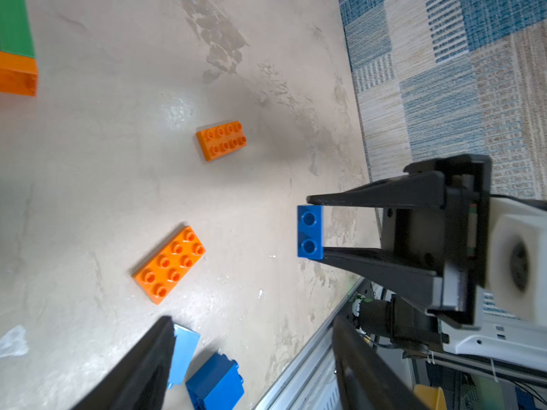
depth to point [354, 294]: 19.6 inches
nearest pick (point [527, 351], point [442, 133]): point [527, 351]
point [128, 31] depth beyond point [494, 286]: 2.2 inches
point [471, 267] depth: 5.9 inches
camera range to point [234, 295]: 10.3 inches
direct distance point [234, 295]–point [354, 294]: 12.8 inches
